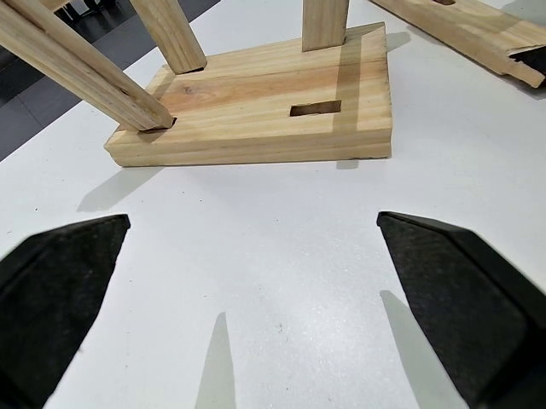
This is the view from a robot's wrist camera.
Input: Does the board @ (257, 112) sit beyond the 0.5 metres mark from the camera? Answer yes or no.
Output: no
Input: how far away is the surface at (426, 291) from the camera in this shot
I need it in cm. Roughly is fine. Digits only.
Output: 7
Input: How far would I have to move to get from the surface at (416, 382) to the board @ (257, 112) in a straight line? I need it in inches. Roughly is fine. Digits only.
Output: 8
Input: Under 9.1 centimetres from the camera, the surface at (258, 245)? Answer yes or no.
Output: no
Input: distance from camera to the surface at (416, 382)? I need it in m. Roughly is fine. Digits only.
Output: 0.11
